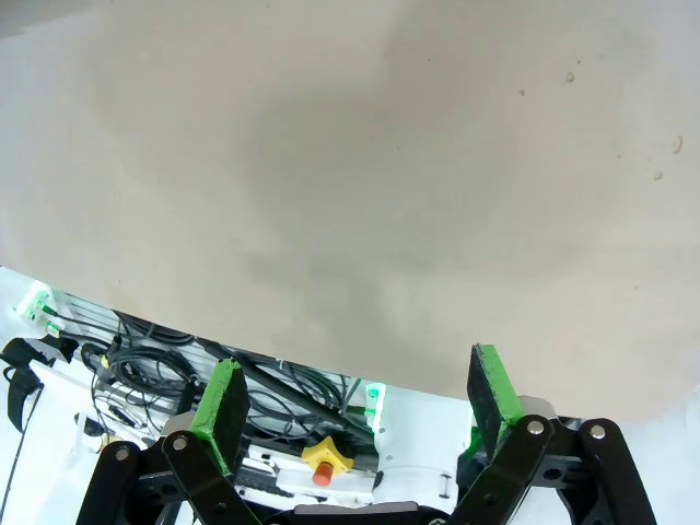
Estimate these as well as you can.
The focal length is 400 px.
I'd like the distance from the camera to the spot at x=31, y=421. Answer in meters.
1.780m
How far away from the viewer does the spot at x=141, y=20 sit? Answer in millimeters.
165mm
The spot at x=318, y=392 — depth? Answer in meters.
0.667m
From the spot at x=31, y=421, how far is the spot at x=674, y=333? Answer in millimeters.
2888mm
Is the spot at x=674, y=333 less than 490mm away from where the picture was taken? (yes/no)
yes
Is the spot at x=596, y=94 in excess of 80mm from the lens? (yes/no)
yes
